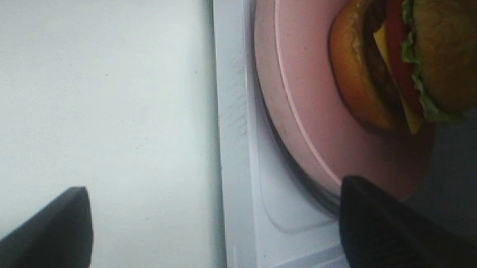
> With the camera's leftward direction counted as positive, is the sideways correction the gripper needs to line up with the burger negative or positive?
Negative.
> In standard image coordinates, is the x value of the burger less than half the image width?
No.
